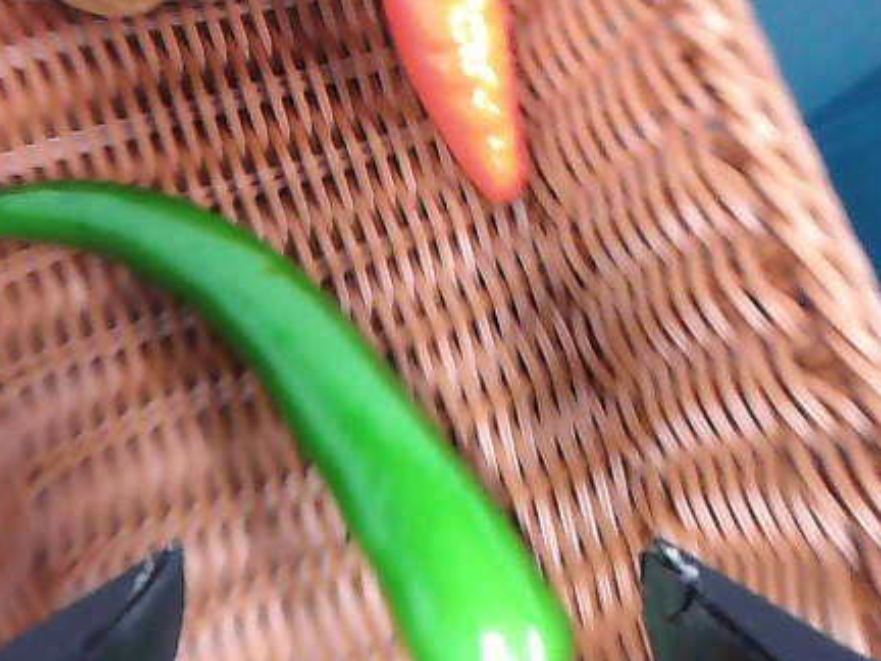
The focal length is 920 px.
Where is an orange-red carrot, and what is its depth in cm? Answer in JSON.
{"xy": [453, 23], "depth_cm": 19.7}
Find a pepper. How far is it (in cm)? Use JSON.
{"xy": [292, 364], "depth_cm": 18.6}
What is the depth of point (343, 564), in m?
0.207
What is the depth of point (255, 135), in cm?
22.3
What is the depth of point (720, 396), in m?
0.189
